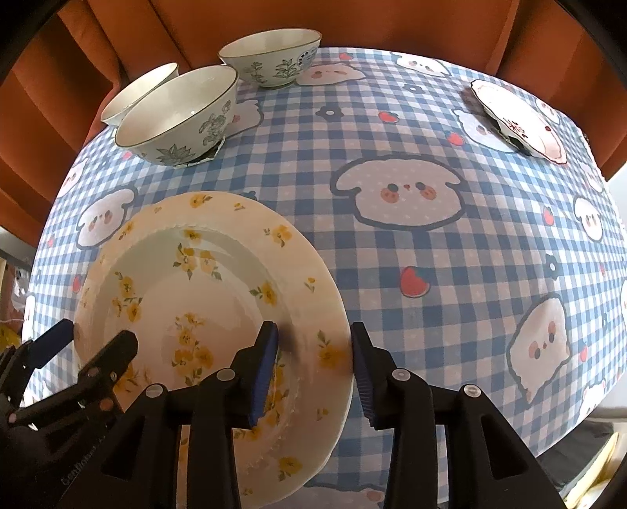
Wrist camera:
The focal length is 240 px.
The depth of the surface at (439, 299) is 149 mm.
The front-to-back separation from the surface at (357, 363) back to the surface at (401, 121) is 115 mm.
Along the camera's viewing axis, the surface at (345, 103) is 222 mm out.
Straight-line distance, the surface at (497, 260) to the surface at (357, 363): 153 mm.
